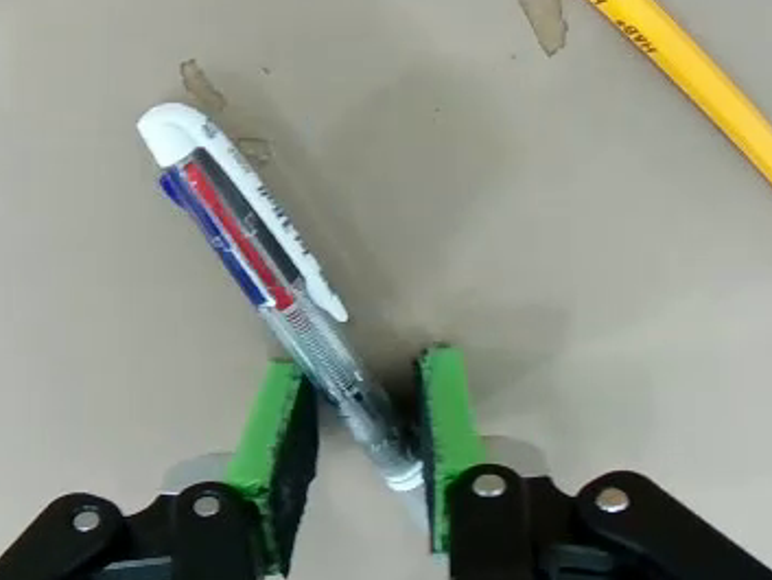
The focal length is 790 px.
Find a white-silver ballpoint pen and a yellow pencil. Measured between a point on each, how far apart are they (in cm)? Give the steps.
White-silver ballpoint pen: at (263, 248), depth: about 13.4 cm
Yellow pencil: at (646, 40), depth: about 12.3 cm
Offset in the image plane: about 7.3 cm
Depth offset = 13.4 - 12.3 = 1.1 cm
Distance = sqrt(offset in the image plane^2 + depth offset^2) = sqrt(7.3^2 + 1.1^2) = 7.4 cm
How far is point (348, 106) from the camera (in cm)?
13.1
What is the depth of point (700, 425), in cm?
17.3
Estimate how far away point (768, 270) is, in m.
0.154
